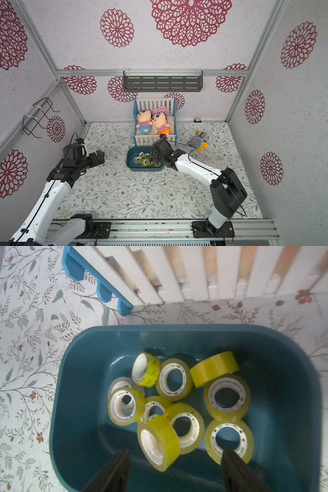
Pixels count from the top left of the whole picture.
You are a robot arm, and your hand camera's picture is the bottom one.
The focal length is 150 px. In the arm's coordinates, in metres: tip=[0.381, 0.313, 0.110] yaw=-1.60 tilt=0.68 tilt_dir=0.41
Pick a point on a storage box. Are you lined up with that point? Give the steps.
Storage box: at (76, 405)
Going straight down, the gripper lands at: (197, 434)
Gap right in the image ≈ -0.148 m
Gap up in the image ≈ 0.026 m
Image right, in the arm's axes = (cos(yaw), sin(yaw)) = (cos(-1.60), sin(-1.60)) = (-0.029, -1.000)
Image up, in the arm's axes = (-sin(yaw), cos(yaw)) = (1.000, -0.029)
Move = gap right · image right + gap up · image up = -0.148 · (-0.029, -1.000) + 0.026 · (1.000, -0.029) = (0.030, 0.147) m
Target = tip + move = (0.381, 0.313) + (0.030, 0.147) = (0.411, 0.460) m
Distance to move = √(0.030² + 0.147²) = 0.150 m
Lined up (within 0.02 m)? 0.150 ≥ 0.02, so no
